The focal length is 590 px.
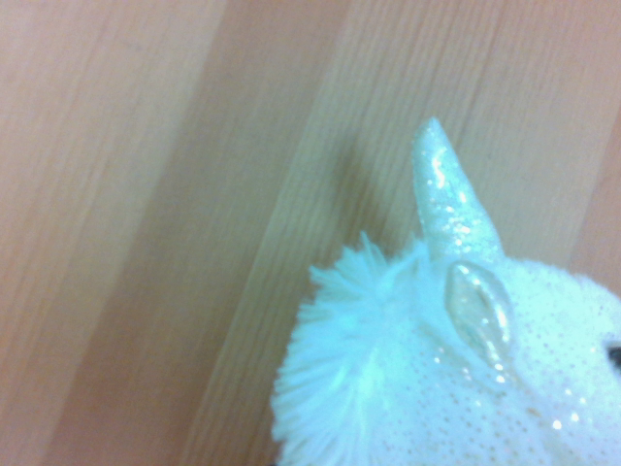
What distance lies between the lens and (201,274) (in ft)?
0.564

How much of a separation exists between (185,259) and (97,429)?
53 millimetres

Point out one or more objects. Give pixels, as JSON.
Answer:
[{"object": "glittered horn", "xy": [451, 194]}, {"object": "tufted mane", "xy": [335, 360]}]

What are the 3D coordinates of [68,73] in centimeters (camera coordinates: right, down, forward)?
(-6.8, -4.6, 16.8)

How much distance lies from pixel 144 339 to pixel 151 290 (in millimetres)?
14

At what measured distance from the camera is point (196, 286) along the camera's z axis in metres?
0.172

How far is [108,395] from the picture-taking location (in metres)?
0.166

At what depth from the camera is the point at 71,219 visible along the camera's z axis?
0.545 feet

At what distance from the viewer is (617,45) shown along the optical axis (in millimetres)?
202

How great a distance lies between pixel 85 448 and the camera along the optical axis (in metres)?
0.164

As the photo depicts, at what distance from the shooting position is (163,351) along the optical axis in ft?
0.555

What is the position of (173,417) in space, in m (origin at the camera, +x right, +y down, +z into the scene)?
(-0.039, 0.052, 0.169)

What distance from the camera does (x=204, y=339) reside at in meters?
0.171
